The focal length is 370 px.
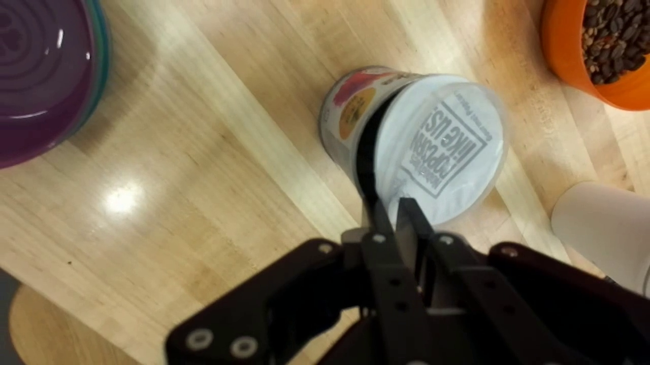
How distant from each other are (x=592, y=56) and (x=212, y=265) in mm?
308

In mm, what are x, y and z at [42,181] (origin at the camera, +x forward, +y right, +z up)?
(234, -177, 1)

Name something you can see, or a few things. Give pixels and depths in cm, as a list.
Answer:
- lid (454, 152): 17.7 cm

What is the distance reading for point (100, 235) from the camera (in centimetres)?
25.2

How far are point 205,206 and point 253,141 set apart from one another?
5.7 centimetres

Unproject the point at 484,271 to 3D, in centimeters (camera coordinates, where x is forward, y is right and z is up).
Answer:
(10.2, 4.3, -2.4)

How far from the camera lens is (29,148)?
175 millimetres

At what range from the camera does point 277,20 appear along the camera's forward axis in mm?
228

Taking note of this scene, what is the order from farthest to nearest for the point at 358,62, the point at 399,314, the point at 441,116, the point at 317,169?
the point at 317,169
the point at 358,62
the point at 441,116
the point at 399,314

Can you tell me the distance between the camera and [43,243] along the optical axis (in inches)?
9.70

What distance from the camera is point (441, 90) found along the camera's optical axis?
6.49 inches

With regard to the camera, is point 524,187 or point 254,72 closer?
point 254,72

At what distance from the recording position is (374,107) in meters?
0.174

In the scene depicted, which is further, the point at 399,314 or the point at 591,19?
the point at 591,19

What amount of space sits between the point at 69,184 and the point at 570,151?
1.206 ft

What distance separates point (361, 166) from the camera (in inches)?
6.93

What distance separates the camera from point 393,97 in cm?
16.8

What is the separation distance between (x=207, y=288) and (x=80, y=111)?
16.1 centimetres
